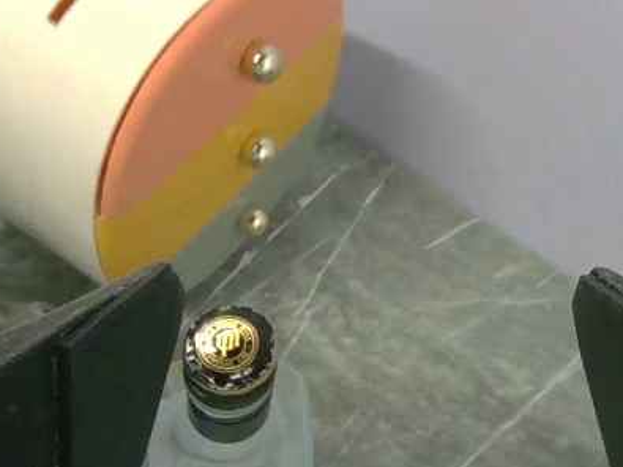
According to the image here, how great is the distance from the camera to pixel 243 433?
0.790ft

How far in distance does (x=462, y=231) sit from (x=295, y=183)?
0.150 meters

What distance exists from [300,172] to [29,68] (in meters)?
0.258

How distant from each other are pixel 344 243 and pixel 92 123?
10.84 inches

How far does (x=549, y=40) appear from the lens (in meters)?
0.451

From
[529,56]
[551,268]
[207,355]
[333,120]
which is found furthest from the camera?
[333,120]

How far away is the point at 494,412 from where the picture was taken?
19.64 inches

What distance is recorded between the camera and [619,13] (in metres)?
0.407

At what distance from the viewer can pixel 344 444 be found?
0.479 metres

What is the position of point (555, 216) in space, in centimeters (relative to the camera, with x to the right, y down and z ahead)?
(20.3, -1.3, 54.6)

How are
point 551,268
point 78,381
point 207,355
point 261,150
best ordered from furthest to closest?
1. point 551,268
2. point 261,150
3. point 207,355
4. point 78,381

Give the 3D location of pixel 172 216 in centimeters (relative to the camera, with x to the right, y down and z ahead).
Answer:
(-7.7, -1.0, 40.5)

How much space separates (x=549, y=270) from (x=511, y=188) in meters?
0.080

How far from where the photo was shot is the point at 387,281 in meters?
0.550

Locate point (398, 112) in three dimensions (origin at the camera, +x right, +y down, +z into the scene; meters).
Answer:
(0.077, -0.105, 0.589)

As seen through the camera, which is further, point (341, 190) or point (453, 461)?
point (341, 190)

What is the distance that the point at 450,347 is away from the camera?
52.3 cm

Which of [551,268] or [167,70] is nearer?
[167,70]

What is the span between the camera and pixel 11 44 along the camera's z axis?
1.126 feet

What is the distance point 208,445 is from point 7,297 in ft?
1.047

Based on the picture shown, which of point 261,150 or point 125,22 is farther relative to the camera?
point 261,150

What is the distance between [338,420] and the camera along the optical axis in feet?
1.596

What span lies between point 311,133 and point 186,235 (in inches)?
5.70
